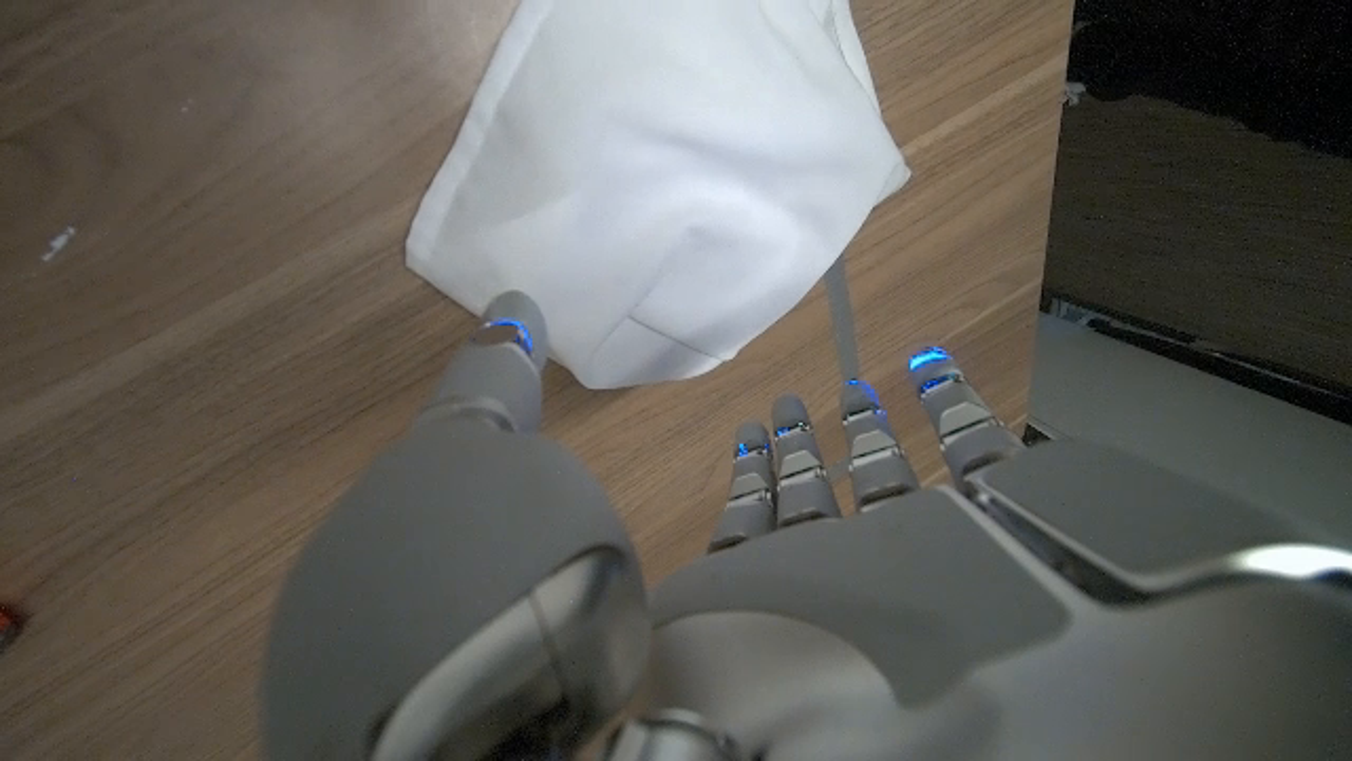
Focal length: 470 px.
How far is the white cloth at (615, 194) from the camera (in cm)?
26.0
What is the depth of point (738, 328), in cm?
31.3
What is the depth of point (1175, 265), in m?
1.352
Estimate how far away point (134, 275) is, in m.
0.215
